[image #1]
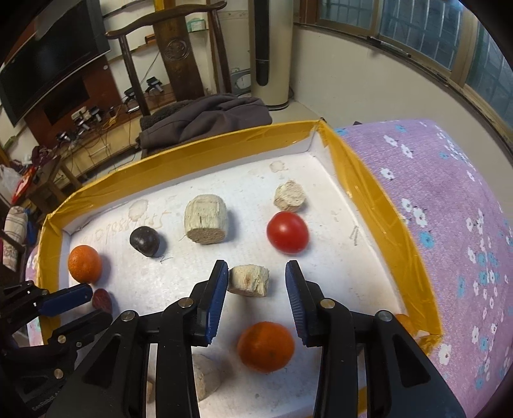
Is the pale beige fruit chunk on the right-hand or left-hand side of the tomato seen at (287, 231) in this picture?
left
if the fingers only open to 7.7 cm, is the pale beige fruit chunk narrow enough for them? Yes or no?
yes
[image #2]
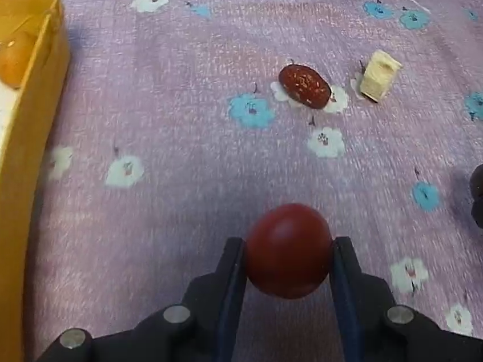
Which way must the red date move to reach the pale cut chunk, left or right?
right
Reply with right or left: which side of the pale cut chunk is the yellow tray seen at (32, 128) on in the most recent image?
left
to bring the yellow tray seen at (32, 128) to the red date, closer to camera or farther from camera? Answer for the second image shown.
farther
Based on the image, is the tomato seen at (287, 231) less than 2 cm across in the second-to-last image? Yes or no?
no
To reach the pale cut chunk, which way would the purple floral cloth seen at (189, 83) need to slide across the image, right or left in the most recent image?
right
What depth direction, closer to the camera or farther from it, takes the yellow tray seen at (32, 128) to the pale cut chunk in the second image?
farther
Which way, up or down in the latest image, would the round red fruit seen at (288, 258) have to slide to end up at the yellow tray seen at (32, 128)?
up
